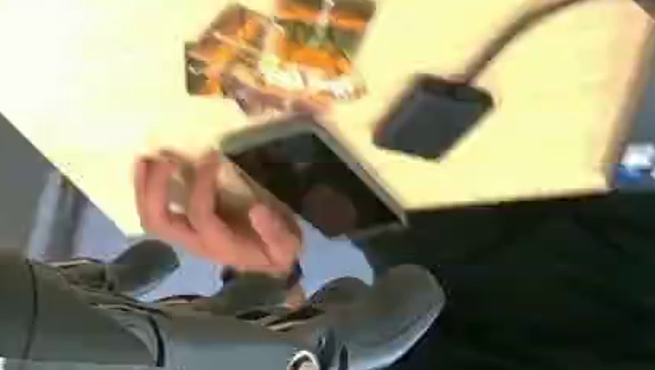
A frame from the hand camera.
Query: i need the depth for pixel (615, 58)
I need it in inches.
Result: 20.8 in
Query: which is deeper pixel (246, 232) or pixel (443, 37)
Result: pixel (246, 232)
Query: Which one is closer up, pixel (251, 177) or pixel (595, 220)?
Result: pixel (251, 177)
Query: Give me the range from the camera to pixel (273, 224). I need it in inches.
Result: 26.6 in
